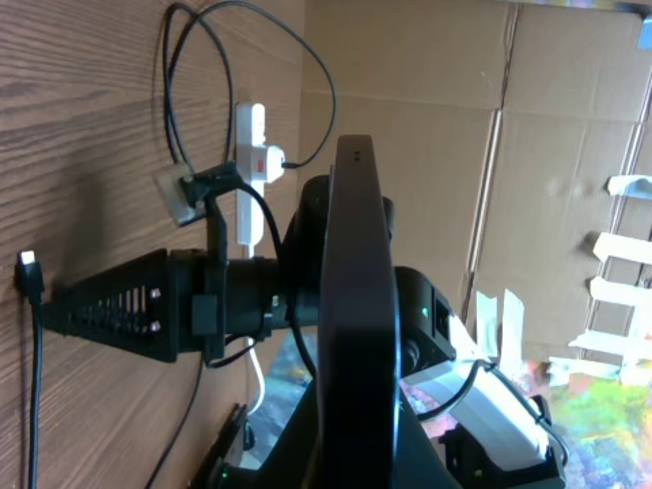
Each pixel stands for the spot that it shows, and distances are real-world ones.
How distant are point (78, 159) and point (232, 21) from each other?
1.138 ft

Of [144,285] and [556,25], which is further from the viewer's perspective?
[556,25]

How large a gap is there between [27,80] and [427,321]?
32.0 centimetres

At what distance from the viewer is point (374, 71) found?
0.987 metres

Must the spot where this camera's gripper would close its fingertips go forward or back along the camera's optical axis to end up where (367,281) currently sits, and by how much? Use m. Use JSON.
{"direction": "back", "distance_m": 0.030}

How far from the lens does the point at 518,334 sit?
1.105m

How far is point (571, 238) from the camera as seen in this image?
1.017m

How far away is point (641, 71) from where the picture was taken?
0.897 m

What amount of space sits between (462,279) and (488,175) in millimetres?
263

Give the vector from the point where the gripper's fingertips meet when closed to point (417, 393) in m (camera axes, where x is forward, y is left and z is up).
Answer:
(0.313, -0.079, -0.106)

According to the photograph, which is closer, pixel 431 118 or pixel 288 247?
pixel 288 247

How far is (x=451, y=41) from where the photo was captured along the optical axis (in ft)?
3.097

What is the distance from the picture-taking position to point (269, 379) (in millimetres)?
1237

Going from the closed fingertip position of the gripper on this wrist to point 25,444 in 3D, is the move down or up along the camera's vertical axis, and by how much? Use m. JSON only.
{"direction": "down", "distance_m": 0.102}

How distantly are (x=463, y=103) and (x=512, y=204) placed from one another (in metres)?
0.263

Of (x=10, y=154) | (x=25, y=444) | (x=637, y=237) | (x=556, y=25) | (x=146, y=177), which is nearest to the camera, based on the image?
(x=10, y=154)

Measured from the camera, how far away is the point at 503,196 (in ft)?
3.328

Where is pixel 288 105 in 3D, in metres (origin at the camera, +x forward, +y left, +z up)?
(0.922, 0.076, 0.288)

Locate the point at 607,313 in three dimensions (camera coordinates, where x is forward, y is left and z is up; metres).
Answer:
(1.054, -0.713, -0.174)

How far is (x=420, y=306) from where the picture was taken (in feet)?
1.167

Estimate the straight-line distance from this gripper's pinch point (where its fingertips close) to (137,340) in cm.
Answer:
23.5

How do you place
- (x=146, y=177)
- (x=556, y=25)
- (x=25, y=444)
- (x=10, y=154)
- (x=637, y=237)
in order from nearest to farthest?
(x=10, y=154) < (x=25, y=444) < (x=146, y=177) < (x=556, y=25) < (x=637, y=237)

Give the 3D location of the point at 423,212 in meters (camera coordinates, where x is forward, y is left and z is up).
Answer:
(1.055, -0.236, 0.077)

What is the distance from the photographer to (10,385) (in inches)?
11.61

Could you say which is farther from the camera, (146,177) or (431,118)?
(431,118)

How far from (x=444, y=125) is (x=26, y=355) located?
0.901m

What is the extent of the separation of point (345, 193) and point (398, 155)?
97.2 cm
